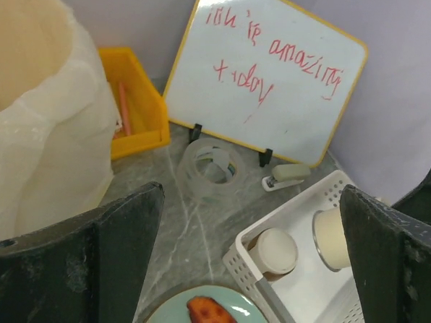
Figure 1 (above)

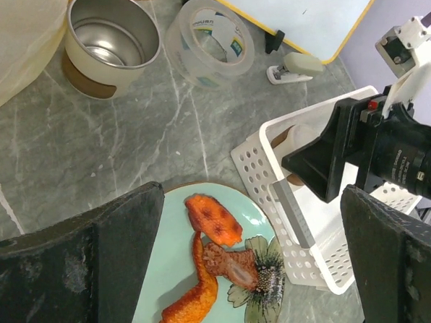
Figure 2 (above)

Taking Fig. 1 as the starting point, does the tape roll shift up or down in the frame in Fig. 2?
up
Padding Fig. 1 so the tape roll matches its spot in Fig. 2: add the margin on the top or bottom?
bottom
